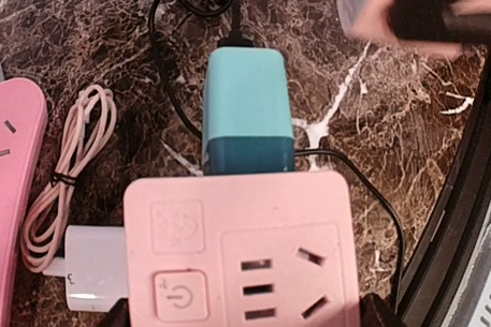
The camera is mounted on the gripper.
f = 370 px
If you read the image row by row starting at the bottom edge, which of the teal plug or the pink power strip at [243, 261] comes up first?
the pink power strip

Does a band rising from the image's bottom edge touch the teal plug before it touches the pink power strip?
no

